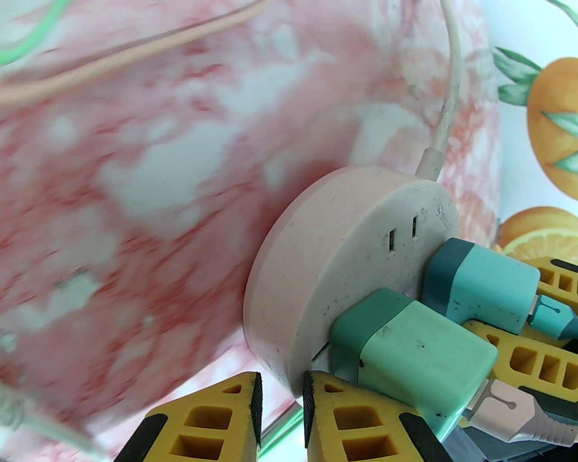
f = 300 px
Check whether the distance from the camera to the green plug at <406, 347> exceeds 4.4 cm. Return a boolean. True
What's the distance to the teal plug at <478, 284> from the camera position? 8.5 cm
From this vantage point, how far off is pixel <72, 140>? 5.6 cm
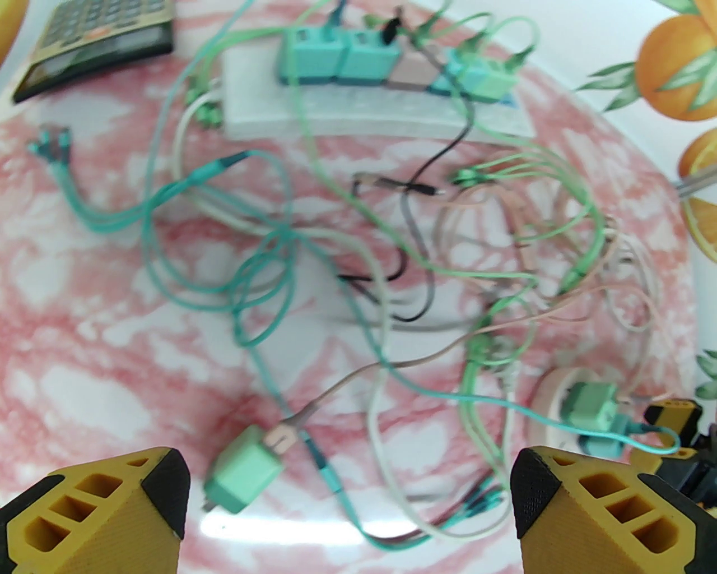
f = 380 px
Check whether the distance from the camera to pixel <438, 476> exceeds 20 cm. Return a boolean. True
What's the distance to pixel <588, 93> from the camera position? 46.5 cm
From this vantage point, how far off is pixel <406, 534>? 24.4 cm
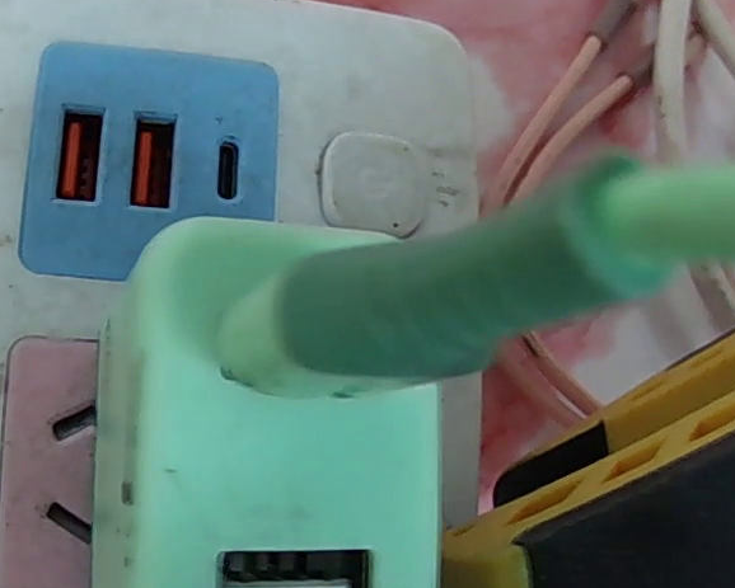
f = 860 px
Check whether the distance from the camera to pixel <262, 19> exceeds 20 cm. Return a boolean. False
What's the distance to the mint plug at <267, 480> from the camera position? 6.5 cm
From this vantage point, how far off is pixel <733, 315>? 16.6 cm
